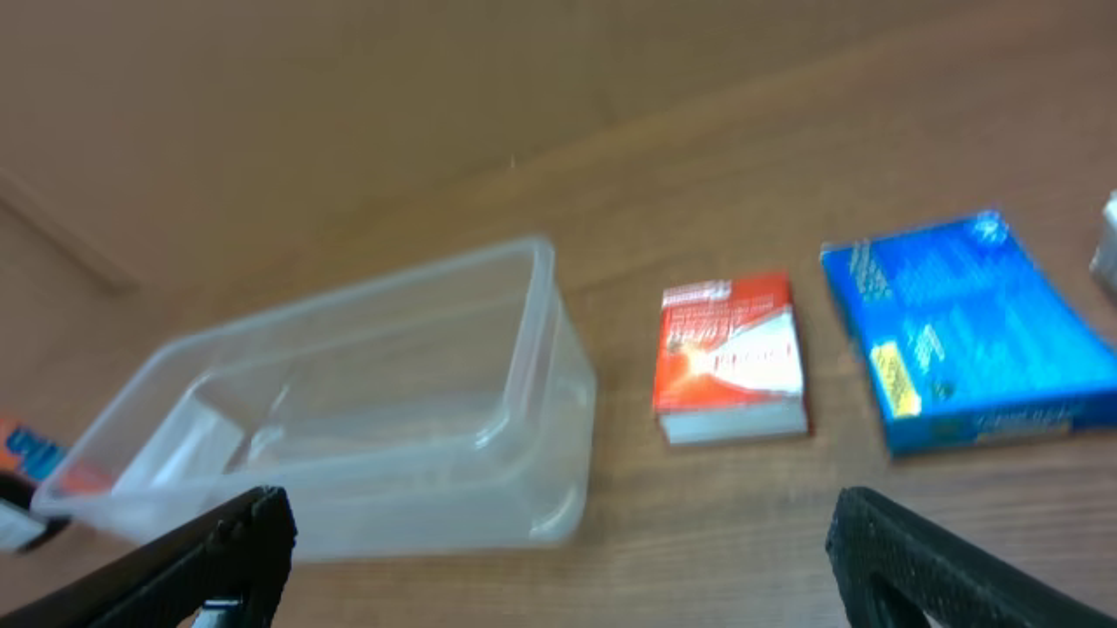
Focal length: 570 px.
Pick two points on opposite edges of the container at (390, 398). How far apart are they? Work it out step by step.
Physical size ≈ 16.0 cm
Edge pixels: (277, 309), (345, 554)
Apparent size = √((345 − 277)² + (554 − 309)²) = 254 px
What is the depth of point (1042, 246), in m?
0.285
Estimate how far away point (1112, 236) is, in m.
0.241
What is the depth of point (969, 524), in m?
0.212
